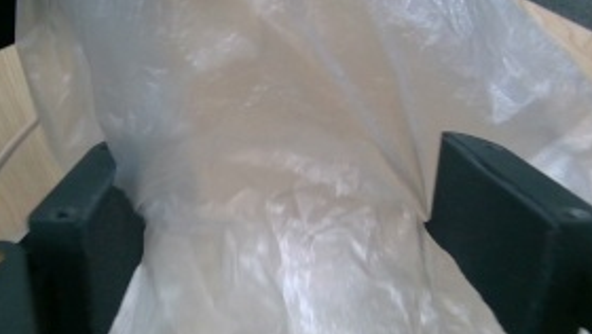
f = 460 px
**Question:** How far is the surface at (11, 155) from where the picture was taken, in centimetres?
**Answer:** Approximately 34.5 cm

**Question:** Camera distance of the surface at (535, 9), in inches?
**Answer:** Approximately 16.2 in

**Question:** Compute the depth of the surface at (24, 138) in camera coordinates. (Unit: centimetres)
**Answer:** Approximately 35.5 cm

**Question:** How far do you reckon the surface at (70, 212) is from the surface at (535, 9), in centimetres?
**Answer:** Approximately 44.3 cm

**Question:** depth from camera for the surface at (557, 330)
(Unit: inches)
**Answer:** Approximately 3.1 in

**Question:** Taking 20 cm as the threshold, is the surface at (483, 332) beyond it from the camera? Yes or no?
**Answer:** Yes

